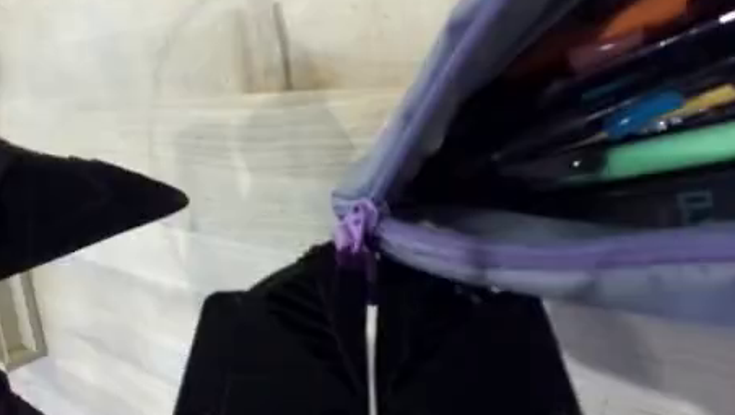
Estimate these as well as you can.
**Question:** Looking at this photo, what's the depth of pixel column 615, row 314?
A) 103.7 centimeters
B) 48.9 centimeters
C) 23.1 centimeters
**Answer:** C)

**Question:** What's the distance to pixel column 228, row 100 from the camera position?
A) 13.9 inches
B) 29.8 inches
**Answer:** A)

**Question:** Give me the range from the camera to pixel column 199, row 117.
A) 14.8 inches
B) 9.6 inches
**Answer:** A)

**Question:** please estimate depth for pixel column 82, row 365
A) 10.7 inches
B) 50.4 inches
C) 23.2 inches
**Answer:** C)

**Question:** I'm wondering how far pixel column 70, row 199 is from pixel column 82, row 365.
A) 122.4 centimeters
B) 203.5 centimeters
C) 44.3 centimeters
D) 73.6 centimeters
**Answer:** C)

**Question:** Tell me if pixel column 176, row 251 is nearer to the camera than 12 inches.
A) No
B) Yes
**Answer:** A)

